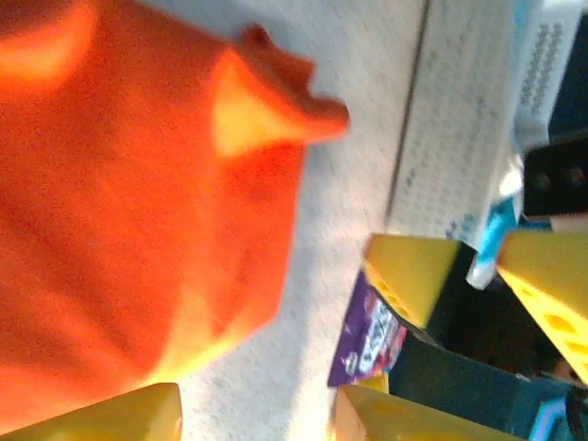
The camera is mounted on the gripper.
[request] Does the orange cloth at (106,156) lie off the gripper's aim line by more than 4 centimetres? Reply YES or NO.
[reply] YES
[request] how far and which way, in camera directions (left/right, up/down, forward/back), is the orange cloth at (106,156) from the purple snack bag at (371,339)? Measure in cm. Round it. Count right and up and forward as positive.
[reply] -19, 13, -32
